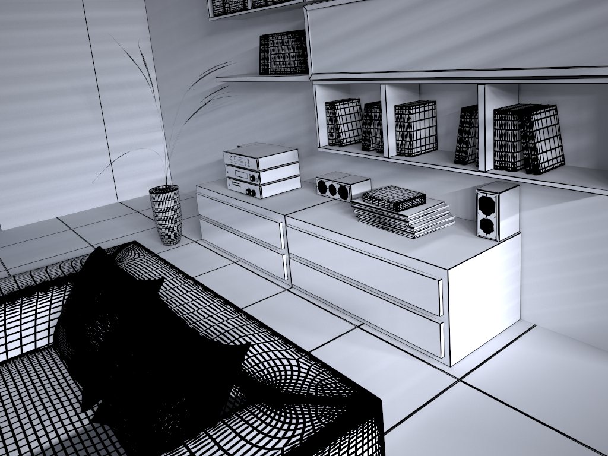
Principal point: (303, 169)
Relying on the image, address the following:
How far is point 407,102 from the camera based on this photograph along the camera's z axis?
268 centimetres

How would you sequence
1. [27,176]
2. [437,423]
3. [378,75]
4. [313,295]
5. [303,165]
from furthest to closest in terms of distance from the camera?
[27,176] → [303,165] → [313,295] → [378,75] → [437,423]

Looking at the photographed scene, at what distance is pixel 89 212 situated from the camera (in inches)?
200

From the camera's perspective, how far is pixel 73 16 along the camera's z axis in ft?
16.0

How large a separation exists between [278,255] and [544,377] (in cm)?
155

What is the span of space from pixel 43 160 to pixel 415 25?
12.9ft

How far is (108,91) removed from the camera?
5170 mm

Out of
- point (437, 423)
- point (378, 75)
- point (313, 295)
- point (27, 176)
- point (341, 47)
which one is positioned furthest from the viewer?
point (27, 176)

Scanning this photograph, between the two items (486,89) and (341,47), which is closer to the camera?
(486,89)

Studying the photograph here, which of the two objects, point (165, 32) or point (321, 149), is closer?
point (321, 149)

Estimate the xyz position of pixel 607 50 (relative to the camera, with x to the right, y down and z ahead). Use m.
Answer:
(1.00, -0.39, 1.72)

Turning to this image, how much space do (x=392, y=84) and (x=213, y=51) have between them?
2290 mm

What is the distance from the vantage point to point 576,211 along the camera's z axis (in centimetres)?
222

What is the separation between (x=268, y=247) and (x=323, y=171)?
67 centimetres

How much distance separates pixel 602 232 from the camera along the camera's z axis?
2.16 metres

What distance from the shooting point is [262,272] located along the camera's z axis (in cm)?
336

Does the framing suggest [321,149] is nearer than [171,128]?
Yes

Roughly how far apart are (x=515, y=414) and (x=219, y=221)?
7.42ft

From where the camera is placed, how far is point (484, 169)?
221cm

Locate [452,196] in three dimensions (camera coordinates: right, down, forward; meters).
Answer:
(0.77, 0.14, 2.73)

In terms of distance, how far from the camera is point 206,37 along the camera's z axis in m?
4.43

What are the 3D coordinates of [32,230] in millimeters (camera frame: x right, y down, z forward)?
(-2420, 543, 4672)

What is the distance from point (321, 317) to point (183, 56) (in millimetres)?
3034
